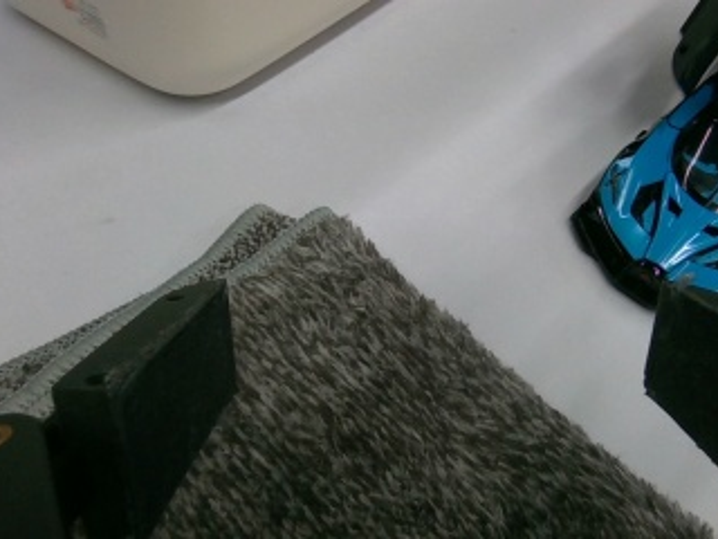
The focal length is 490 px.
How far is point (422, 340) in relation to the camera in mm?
132

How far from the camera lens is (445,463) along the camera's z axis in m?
0.115

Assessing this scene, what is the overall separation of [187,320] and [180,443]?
19 millimetres

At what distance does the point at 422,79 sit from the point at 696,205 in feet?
0.435

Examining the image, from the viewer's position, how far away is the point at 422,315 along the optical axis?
137 millimetres

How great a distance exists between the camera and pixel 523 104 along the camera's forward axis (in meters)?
0.219

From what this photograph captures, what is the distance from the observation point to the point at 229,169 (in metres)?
0.199

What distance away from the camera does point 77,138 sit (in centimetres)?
21.1

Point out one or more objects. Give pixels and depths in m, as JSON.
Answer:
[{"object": "cloth", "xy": [369, 382], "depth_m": 0.126}]

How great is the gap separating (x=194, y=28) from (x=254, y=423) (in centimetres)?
14.5

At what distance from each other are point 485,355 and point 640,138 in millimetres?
105

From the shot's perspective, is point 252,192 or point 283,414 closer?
point 283,414

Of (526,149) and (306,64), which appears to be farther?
(306,64)

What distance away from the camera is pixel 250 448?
0.118m

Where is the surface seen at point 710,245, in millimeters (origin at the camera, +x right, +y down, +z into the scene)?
(112, -8, 146)

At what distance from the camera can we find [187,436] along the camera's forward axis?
3.08 inches

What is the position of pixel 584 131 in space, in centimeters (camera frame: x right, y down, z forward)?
(10.0, -6.1, 20.8)

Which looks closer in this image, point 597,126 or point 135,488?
point 135,488
